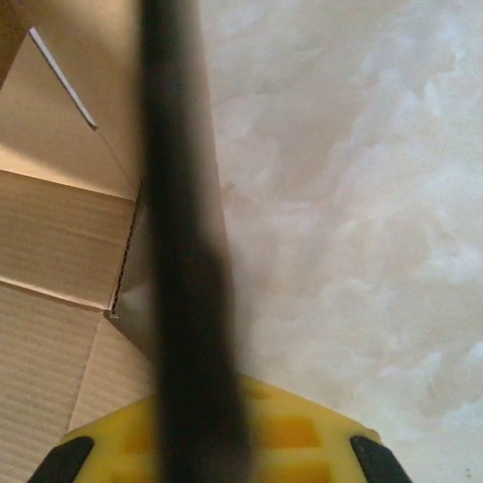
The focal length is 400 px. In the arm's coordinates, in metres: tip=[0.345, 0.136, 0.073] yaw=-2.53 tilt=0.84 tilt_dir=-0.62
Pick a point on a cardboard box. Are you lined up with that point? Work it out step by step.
Cardboard box: pixel (15, 190)
Spot straight below the gripper: (274, 389)
Gap right in the image ≈ -0.113 m
Gap up in the image ≈ 0.089 m
Image right, in the arm's axes = (cos(yaw), sin(yaw)) = (cos(-2.53), sin(-2.53)) = (-0.819, -0.574)
Image up, in the arm's axes = (-sin(yaw), cos(yaw)) = (0.574, -0.819)
Move = gap right * image right + gap up * image up = -0.113 * (-0.819, -0.574) + 0.089 * (0.574, -0.819) = (0.144, -0.008) m
Goal = tip + move = (0.345, 0.136) + (0.144, -0.008) = (0.489, 0.128) m
Length of the move = sqrt(0.144^2 + (-0.008)^2) = 0.144 m
Lined up (within 0.02 m)? 0.144 >= 0.02, so no
